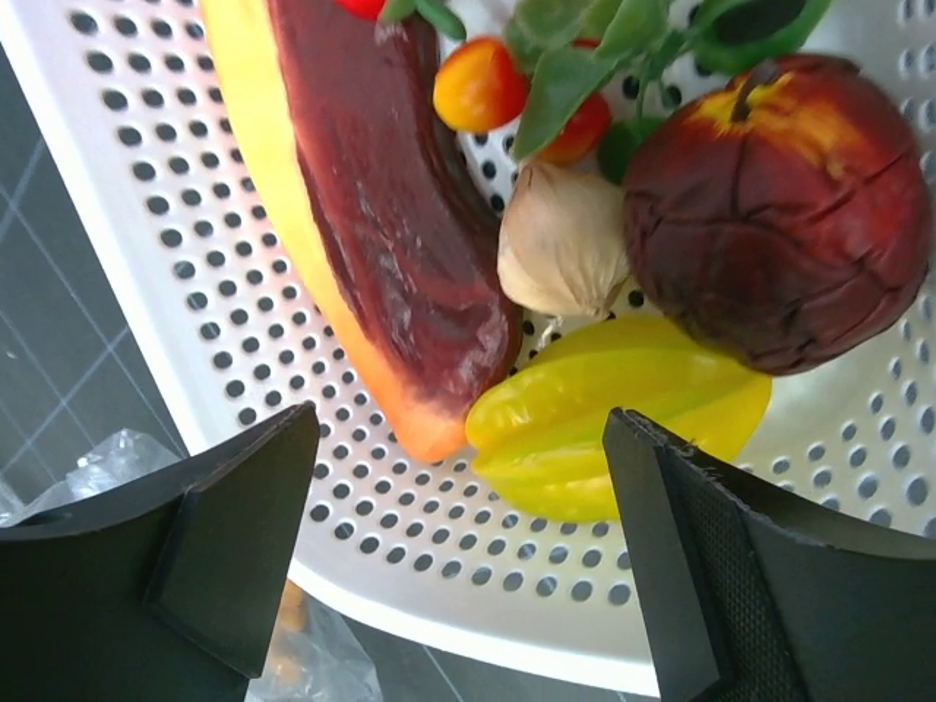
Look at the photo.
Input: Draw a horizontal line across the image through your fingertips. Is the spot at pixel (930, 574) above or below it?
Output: Below
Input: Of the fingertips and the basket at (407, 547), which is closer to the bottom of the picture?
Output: The basket at (407, 547)
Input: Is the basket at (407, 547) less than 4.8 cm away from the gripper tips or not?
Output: No
